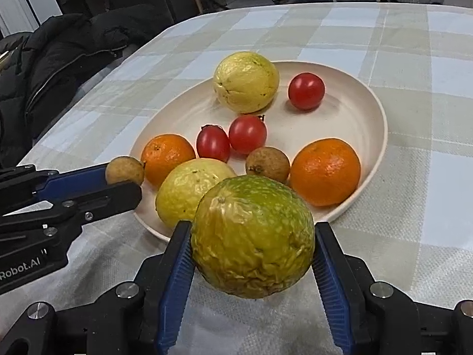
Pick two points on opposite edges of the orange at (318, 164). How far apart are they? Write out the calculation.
True span: about 4.0 cm
Edge pixels: (302, 148), (349, 196)
Span in pixels = sqrt((349 - 302)^2 + (196 - 148)^2) = 67 px
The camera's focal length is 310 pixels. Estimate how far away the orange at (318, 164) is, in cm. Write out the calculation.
Distance from the camera = focal length * true span / span in pixels = 310 * 4.0 / 67 = 18.5 cm
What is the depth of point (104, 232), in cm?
22.9
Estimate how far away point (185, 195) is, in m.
0.168
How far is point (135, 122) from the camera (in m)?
0.338
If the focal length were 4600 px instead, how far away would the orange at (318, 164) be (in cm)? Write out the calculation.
Distance from the camera = focal length * true span / span in pixels = 4600 * 4.0 / 67 = 274.6 cm
